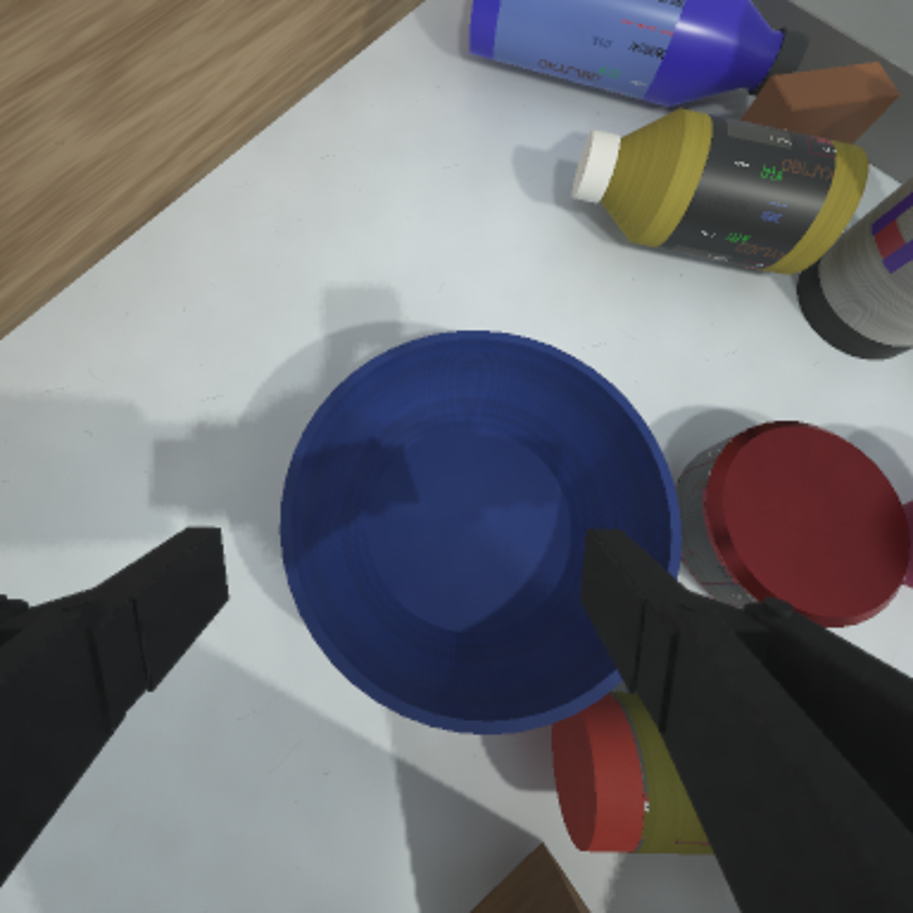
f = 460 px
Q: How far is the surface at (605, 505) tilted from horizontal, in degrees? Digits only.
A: 58
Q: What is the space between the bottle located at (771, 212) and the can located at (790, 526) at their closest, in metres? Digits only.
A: 0.089
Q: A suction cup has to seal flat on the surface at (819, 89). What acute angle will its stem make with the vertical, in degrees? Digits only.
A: 0
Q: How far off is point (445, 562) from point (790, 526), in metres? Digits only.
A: 0.139
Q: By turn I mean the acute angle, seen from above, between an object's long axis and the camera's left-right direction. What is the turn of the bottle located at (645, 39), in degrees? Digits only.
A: 15
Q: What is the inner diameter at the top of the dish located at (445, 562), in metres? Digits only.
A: 0.138
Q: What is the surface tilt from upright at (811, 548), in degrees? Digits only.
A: 90
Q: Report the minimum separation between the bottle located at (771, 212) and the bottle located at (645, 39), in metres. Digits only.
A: 0.046
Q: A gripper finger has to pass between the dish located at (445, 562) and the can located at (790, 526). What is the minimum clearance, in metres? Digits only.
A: 0.024
